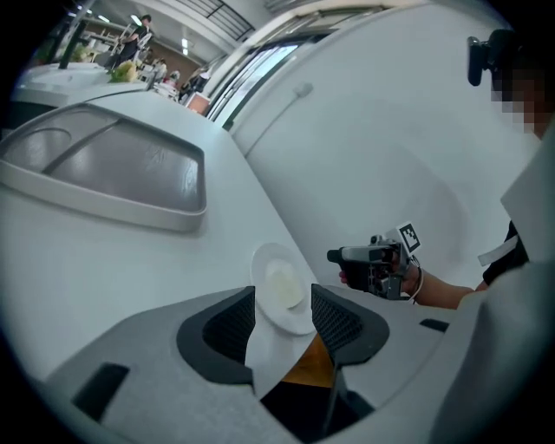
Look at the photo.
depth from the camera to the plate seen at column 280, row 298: 18.7 centimeters
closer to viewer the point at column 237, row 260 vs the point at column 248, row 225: The point at column 237, row 260
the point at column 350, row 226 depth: 40.9 centimeters
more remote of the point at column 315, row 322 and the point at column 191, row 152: The point at column 191, row 152
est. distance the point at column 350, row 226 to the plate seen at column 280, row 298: 34.1 centimeters
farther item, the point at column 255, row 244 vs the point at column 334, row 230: The point at column 334, row 230
